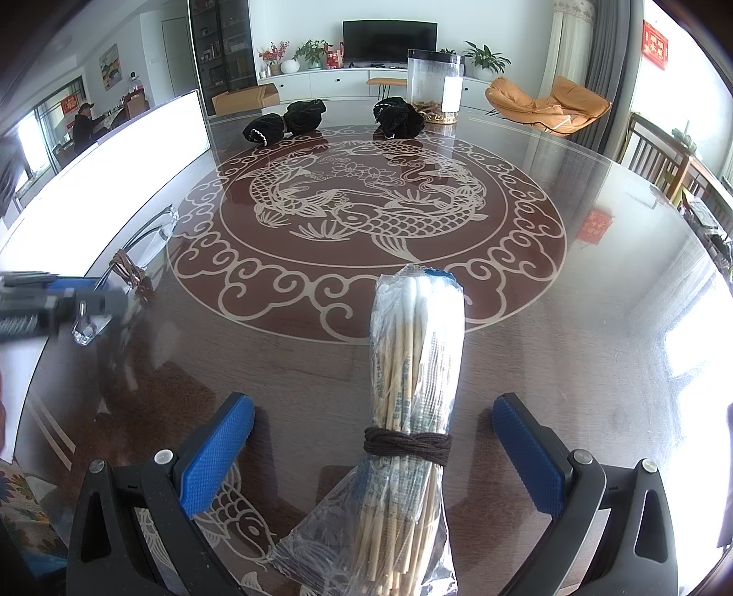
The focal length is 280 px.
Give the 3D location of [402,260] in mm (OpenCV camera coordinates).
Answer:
(18, -32, 163)

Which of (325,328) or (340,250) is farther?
(340,250)

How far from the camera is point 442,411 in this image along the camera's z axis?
3.34 inches

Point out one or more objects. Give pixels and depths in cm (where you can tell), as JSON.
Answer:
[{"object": "table", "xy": [595, 366], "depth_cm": 11.9}, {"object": "clear jar", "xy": [433, 82]}]

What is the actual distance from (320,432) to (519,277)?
5.55 inches

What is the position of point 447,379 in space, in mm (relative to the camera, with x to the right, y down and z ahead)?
(25, 21, 89)

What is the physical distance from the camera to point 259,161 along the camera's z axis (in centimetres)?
26.3

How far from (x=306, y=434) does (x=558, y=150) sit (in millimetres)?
511

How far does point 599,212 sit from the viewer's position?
0.708ft

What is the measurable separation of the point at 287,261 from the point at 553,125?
1.849 meters

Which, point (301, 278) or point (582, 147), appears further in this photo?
point (582, 147)

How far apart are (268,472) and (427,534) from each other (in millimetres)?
67

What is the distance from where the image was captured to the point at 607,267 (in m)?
0.165

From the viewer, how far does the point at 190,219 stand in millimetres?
203

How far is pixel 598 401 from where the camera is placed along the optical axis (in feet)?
0.351

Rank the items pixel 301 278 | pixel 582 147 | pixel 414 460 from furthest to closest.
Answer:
pixel 582 147
pixel 301 278
pixel 414 460

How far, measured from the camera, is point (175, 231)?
194 mm

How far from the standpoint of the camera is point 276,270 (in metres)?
0.160
